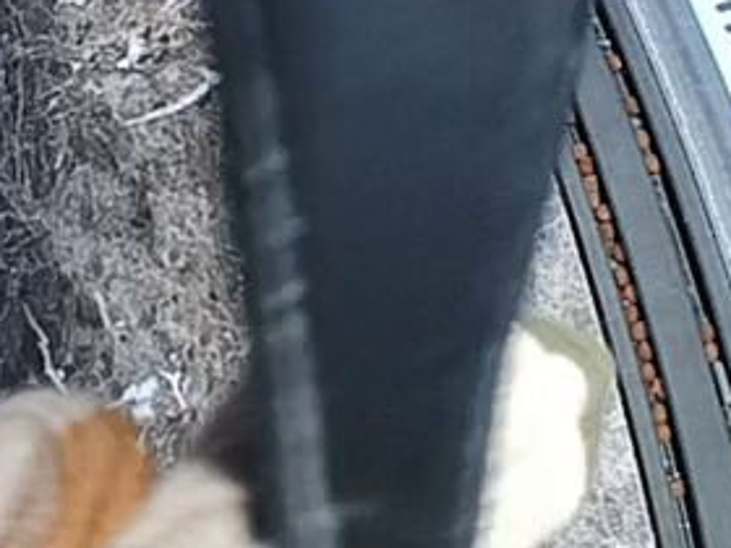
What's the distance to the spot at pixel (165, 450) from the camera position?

14.6 inches

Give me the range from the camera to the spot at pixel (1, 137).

16.0 inches

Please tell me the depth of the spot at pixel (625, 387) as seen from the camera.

14.2 inches

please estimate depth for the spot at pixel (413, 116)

1.5 inches

